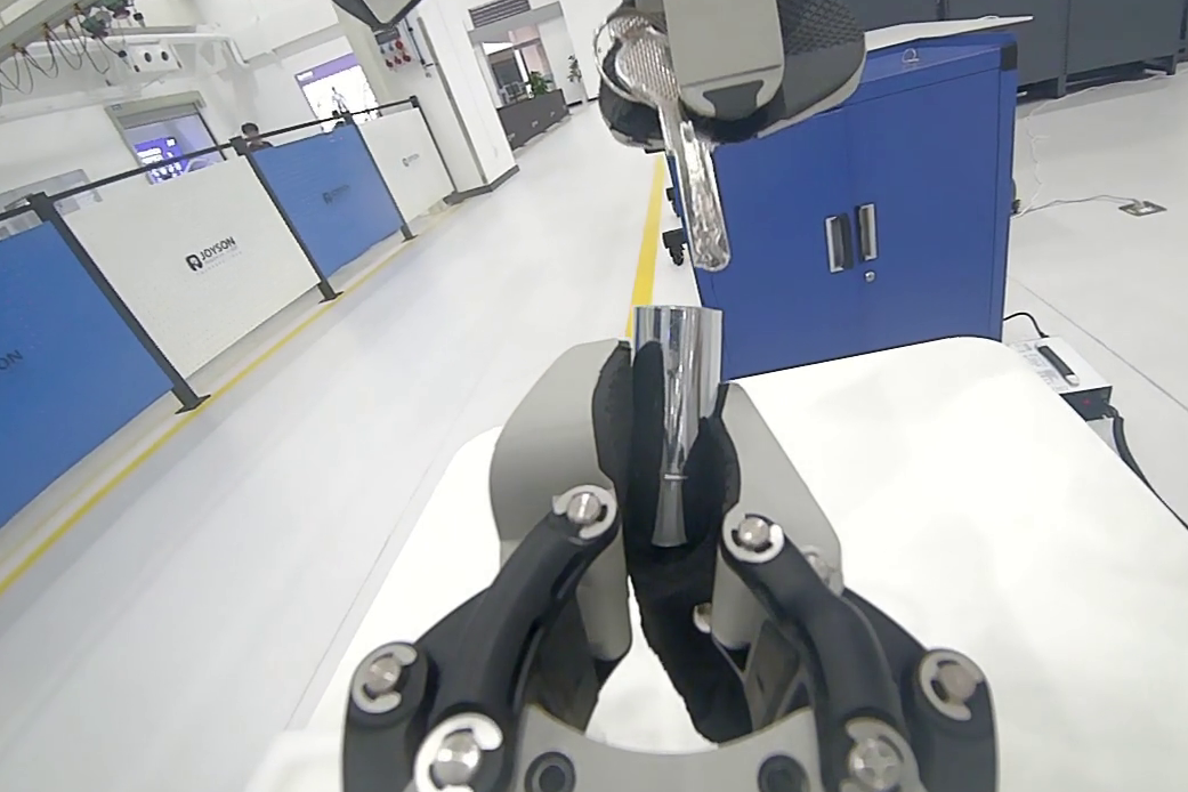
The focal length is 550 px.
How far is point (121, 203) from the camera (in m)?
2.63
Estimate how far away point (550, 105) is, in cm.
704.9
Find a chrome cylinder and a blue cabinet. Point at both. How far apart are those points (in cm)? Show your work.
Chrome cylinder: pixel (677, 388), depth ~ 10.8 cm
Blue cabinet: pixel (886, 242), depth ~ 105.7 cm
Difference across the image ~ 51.4 cm
Depth difference = 105.7 - 10.8 = 94.9 cm
Straight-line distance = sqrt(difference across the image**2 + depth difference**2) = sqrt(51.4**2 + 94.9**2) = 107.9 cm
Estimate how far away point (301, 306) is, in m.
3.98
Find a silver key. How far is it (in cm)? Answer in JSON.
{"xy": [686, 150], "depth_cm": 11.1}
